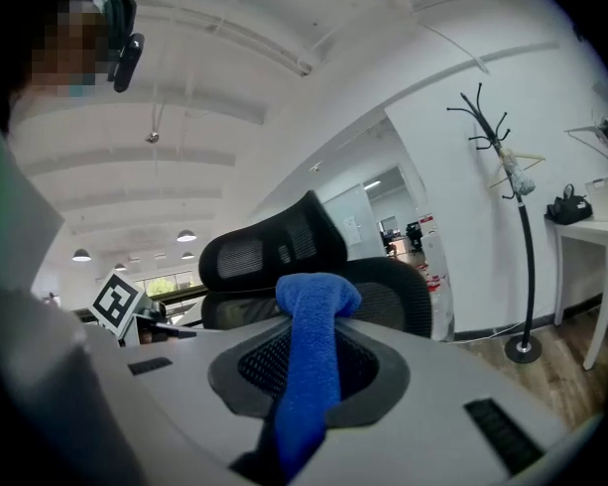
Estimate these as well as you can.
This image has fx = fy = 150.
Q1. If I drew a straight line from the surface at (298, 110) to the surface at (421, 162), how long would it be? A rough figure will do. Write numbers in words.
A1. one hundred seventy-eight centimetres

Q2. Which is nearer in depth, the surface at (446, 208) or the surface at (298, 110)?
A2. the surface at (446, 208)

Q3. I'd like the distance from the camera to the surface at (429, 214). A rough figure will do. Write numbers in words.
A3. one hundred eighty centimetres

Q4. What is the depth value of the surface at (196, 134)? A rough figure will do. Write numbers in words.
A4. two hundred seventeen centimetres

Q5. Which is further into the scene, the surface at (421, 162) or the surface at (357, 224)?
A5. the surface at (357, 224)

